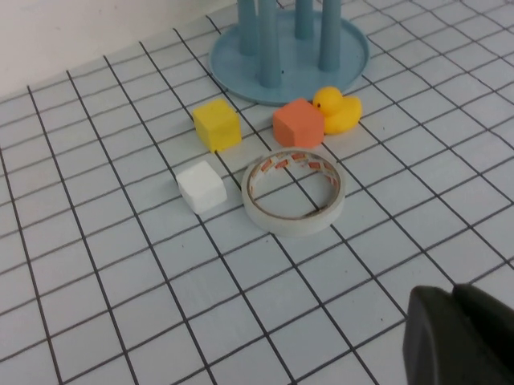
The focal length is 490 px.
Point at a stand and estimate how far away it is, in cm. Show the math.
Pixel: (353, 56)
Edges: (210, 52), (368, 52)
Size in pixels = 368 - 210 = 158 px
Real size ≈ 18.9 cm
Distance from the camera = focal length * real size / size in pixels = 490 * 18.9 / 158 = 58.6 cm
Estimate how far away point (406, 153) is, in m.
0.475
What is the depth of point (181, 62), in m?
0.604
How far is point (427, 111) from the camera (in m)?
0.512
